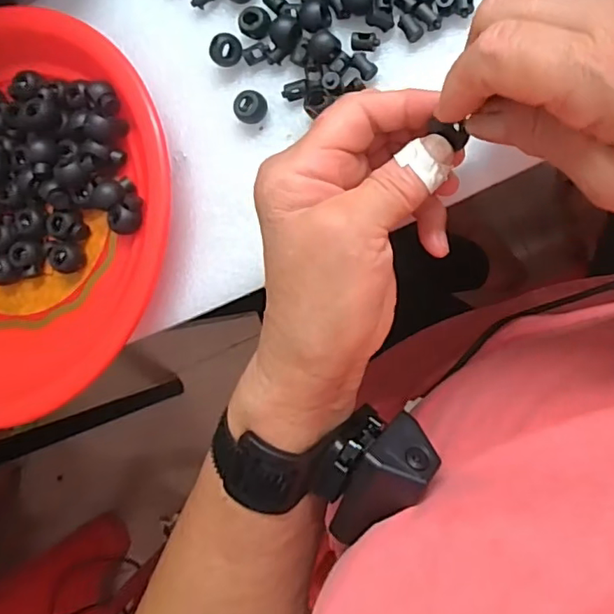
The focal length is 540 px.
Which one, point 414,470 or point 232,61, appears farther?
point 232,61

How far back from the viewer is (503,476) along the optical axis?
244 millimetres

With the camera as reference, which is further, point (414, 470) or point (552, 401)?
point (552, 401)

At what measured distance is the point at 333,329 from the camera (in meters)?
0.21

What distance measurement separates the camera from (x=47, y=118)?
1.028 feet

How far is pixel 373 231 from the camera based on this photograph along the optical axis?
20.5cm

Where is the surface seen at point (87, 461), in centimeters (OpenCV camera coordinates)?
(-45.2, 30.9, 132.3)

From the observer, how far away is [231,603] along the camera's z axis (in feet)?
0.94

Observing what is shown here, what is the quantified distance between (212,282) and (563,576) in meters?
0.21

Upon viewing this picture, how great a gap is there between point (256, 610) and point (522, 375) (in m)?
0.18

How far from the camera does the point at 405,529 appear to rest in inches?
9.70

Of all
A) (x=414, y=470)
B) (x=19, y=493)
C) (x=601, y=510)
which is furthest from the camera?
(x=19, y=493)

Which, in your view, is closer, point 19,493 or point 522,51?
point 522,51

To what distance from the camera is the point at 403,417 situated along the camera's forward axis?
262mm

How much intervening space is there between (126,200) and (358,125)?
146 millimetres

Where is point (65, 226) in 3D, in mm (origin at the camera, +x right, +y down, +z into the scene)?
(-130, -48, 318)

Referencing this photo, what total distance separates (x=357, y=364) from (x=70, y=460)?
1203 mm

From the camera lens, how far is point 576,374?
0.28 metres

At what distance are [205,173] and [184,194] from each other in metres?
0.02

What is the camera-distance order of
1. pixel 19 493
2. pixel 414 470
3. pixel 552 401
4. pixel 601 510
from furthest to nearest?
pixel 19 493, pixel 552 401, pixel 414 470, pixel 601 510

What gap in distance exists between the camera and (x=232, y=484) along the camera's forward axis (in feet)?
0.86

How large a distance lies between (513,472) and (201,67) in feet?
0.87

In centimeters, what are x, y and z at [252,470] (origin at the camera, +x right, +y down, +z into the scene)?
(-2.0, 6.6, 25.4)
